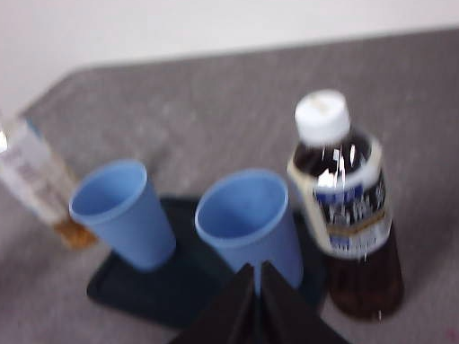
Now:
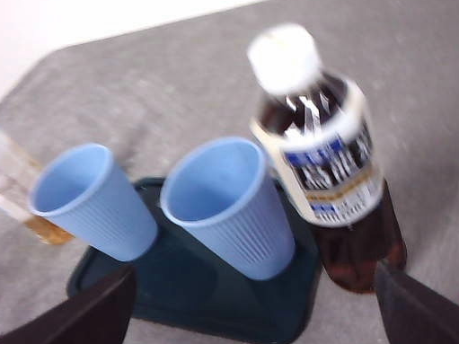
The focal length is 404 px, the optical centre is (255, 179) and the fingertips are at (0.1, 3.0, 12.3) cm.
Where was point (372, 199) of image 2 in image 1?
[381, 238]
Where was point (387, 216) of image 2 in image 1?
[392, 254]
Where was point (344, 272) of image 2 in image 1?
[349, 299]
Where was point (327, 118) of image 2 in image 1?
[354, 168]
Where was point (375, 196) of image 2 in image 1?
[384, 235]
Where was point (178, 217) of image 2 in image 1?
[208, 236]
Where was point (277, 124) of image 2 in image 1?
[310, 168]
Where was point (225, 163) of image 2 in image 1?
[251, 193]
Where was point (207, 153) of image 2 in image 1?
[235, 182]
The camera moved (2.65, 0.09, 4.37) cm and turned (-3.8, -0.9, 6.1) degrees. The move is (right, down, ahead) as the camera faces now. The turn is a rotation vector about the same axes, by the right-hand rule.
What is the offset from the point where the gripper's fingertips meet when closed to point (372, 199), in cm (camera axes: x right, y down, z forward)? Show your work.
Same point in image 1: (381, 238)
Lens distortion: small
Corrected for the turn = (381, 238) rotated by (3.8, 0.9, -6.1) degrees = (391, 197)
Shift in x = 391 - 372 = 19 px
Pixels from centre = 391 - 255 = 136 px
Depth = (focal length * move right - pixels from centre * move ahead) / shift = (404 * 2.65 - 136 * 4.37) / 19 = (1070.6 - 594.32) / 19 = 476.28 / 19 = 25.1 cm
Right of the camera = (x - centre x) * depth / focal length = (372 - 255) * 25.1 / 404 = 7.3 cm
Down from the camera = (y - centre y) * depth / focal length = (199 - 179) * 25.1 / 404 = 1.2 cm
From the fingertips = (right, down, depth) - fingertips = (7.3, 1.2, 25.1) - (0.1, 3.0, 12.3) = (7.2, -1.8, 12.8) cm
Would closing now pinch that exact spot? no
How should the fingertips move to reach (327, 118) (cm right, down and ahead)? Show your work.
Same point in image 1: (354, 168)
Lens distortion: small
Corrected for the turn = (354, 168) rotated by (3.8, 0.9, -6.1) degrees = (358, 130)
Shift in x = 358 - 327 = 31 px
Pixels from centre = 358 - 255 = 103 px
Depth = (focal length * move right - pixels from centre * move ahead) / shift = (404 * 2.65 - 103 * 4.37) / 31 = (1070.6 - 450.11) / 31 = 620.49 / 31 = 20.0 cm
Right of the camera = (x - centre x) * depth / focal length = (327 - 255) * 20.0 / 404 = 3.6 cm
Down from the camera = (y - centre y) * depth / focal length = (118 - 179) * 20.0 / 404 = -3.0 cm
From the fingertips = (right, down, depth) - fingertips = (3.6, -3.0, 20.0) - (0.1, 3.0, 12.3) = (3.5, -6.0, 7.7) cm
Would closing now pinch that exact spot? no
